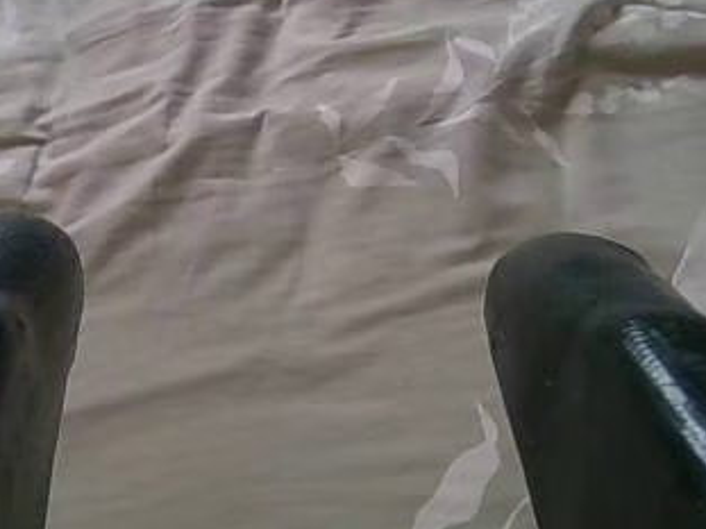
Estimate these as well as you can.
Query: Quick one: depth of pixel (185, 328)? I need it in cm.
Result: 46 centimeters.
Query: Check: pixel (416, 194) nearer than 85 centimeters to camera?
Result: Yes.
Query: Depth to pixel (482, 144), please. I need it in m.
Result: 0.48 meters.
